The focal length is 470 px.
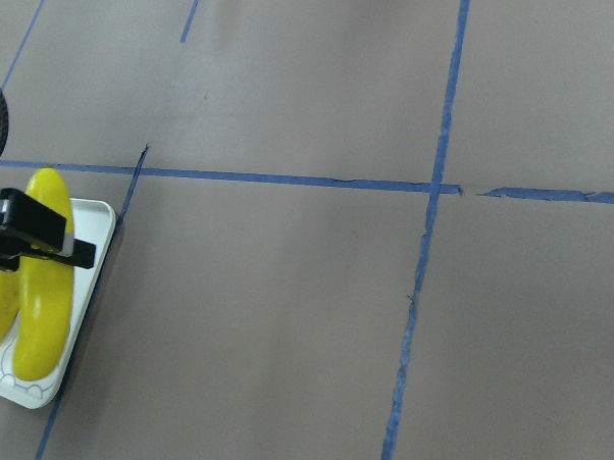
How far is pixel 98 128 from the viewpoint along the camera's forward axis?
2.317 ft

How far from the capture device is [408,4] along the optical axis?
21.44 inches

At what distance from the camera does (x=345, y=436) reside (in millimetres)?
420

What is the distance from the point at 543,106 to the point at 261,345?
0.359 m

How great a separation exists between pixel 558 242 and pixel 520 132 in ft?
0.368

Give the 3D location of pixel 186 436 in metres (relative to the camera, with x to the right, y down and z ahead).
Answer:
(-0.124, 0.211, 0.484)

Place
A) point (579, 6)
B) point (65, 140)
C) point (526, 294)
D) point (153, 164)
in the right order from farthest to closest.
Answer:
point (65, 140)
point (153, 164)
point (579, 6)
point (526, 294)

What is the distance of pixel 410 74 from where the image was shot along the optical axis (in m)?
0.513

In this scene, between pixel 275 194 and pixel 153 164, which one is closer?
pixel 275 194

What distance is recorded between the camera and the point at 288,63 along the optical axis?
592 mm

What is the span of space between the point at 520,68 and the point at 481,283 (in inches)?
8.64

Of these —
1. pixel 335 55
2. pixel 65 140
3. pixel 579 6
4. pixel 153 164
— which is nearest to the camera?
pixel 579 6

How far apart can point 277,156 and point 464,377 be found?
1.017ft

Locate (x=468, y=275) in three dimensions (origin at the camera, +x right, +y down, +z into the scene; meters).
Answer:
(0.145, 0.041, 0.421)

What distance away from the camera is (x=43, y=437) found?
0.559 meters

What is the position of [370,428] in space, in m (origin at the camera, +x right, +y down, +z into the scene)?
(0.056, 0.174, 0.413)

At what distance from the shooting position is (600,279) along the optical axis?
378 mm

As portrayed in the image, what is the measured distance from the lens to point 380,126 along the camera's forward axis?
507 mm

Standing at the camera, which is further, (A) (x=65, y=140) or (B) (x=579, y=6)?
(A) (x=65, y=140)

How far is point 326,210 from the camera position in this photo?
501 mm

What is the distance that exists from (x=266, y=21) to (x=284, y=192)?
259 millimetres

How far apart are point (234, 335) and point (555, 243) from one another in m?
0.321

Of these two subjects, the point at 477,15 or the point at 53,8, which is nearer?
the point at 477,15
